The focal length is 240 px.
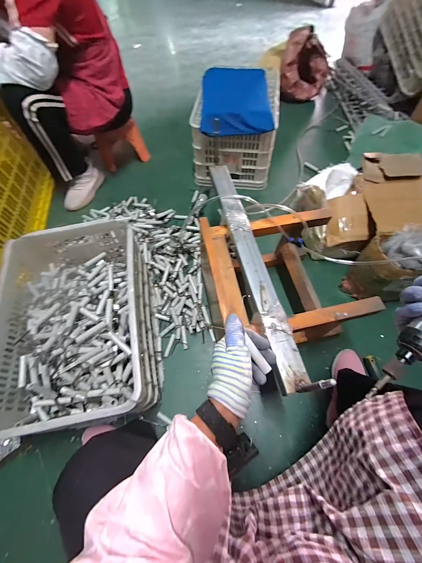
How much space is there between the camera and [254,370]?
356 mm

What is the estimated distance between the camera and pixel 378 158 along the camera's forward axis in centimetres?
82.3

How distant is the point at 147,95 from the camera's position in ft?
5.378

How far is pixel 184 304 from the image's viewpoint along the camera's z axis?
2.860 feet

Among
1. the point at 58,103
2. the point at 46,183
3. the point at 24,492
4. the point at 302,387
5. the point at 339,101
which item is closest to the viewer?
the point at 302,387

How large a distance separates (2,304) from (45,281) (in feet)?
0.466

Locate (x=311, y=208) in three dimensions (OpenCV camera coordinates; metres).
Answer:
(0.397, -0.288, 0.962)

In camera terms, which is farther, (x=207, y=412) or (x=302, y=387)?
(x=302, y=387)

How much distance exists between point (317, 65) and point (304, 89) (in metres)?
0.158

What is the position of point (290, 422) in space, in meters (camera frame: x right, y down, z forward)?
(0.238, 0.419, 0.728)

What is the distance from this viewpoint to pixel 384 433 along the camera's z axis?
380 mm

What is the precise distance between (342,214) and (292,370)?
2.069 ft

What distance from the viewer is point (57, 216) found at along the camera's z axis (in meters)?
1.128

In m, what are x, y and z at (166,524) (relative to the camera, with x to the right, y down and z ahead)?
(-0.045, 0.245, 0.247)

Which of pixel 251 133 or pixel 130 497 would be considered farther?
pixel 251 133

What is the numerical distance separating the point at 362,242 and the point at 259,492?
800 millimetres

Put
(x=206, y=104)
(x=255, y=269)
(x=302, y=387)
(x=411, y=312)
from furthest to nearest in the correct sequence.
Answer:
1. (x=206, y=104)
2. (x=255, y=269)
3. (x=302, y=387)
4. (x=411, y=312)

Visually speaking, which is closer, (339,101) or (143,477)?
(143,477)

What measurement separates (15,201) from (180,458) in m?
1.160

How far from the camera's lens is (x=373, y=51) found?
1.500m

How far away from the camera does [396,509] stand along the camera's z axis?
1.049 ft

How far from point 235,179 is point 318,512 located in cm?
117.0

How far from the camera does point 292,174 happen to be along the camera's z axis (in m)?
1.224
